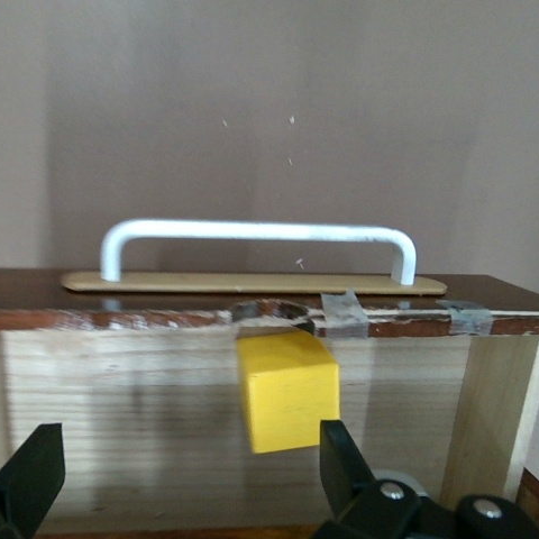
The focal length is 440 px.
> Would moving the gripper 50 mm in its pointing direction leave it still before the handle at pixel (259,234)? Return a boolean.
True
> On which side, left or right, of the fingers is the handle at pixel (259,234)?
Right.
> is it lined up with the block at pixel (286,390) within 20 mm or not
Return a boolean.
False
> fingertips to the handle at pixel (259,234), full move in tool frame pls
31 mm to the right, 71 mm up, 66 mm forward.
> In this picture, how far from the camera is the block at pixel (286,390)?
212 mm.
